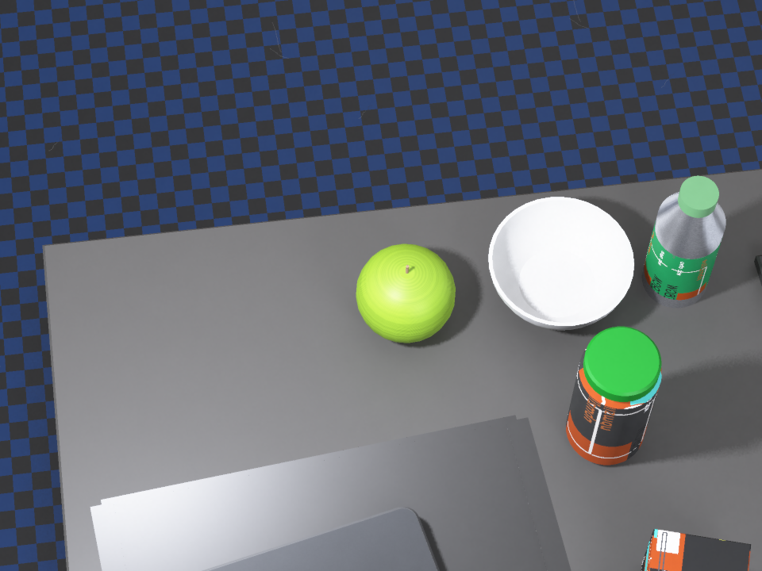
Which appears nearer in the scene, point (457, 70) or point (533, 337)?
point (533, 337)

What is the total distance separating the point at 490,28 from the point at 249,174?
377mm

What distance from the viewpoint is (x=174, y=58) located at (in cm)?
298.2

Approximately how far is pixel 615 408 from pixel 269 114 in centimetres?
129.3

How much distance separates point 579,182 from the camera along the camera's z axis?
291.1cm

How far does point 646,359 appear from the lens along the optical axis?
1.728 m

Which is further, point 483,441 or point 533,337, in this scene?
point 533,337

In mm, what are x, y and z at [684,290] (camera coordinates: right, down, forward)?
(245, 4, 1871)

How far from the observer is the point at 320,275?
1906mm

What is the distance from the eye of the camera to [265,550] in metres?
1.423

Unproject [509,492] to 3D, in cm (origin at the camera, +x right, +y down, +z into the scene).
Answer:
(8.0, 13.0, 145.1)

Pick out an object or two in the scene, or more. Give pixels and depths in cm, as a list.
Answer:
- bottle [684,244]: 180.7 cm
- bowl [560,262]: 191.1 cm

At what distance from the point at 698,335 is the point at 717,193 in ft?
0.507

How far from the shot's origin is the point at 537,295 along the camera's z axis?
1.897 m

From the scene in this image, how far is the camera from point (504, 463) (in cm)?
146.0

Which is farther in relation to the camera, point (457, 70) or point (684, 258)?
point (457, 70)

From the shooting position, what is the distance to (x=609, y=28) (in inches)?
118.73

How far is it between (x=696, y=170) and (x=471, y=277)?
42.23 inches
